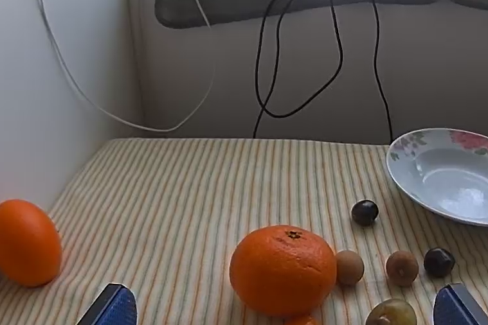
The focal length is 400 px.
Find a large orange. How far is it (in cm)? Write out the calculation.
Pixel: (283, 271)
Edges: (229, 271), (336, 271)
Span in pixels = 336 − 229 = 107 px
Real span ≈ 7.2 cm
Distance from the camera = focal length × real span / span in pixels = 400 × 7.2 / 107 = 26.9 cm
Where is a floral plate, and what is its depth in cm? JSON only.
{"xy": [469, 178], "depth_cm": 40.7}
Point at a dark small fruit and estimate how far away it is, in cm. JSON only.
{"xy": [440, 262], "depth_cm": 29.2}
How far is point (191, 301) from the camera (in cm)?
27.9
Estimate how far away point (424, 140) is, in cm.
43.4
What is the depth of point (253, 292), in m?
0.25
